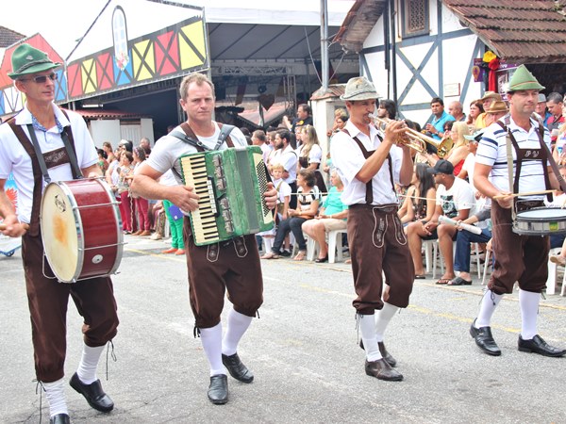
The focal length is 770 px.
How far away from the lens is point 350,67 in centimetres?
2331

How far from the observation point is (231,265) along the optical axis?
5.10 metres

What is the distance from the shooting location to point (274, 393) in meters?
5.19

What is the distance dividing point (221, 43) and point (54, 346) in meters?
16.5

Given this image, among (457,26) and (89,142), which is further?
(457,26)

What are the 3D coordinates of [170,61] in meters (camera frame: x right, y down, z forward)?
(-2.84, -3.79, 19.47)

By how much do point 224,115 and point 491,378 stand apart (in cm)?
2107

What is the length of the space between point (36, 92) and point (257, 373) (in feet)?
8.33

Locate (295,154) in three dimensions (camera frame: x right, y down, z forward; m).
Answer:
(0.22, -0.99, 13.34)

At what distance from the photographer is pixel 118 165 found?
18.5 meters

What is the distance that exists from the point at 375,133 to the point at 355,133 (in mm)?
184

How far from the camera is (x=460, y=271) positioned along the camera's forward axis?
30.1ft

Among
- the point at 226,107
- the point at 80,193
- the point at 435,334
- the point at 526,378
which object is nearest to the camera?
the point at 80,193

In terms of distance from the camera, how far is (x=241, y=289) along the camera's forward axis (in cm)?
517

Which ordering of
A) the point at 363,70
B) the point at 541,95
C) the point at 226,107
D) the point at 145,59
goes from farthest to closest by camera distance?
1. the point at 226,107
2. the point at 145,59
3. the point at 363,70
4. the point at 541,95

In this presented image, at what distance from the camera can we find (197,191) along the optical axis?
4891 mm

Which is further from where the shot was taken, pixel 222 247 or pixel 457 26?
pixel 457 26

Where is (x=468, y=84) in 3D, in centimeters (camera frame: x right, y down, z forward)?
(346, -239, 1443)

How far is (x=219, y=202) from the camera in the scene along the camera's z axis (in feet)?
16.2

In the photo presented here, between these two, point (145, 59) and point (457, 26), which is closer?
point (457, 26)

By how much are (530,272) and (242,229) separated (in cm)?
238

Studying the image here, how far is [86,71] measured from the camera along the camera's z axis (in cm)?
2597

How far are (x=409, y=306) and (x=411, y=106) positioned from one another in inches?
347
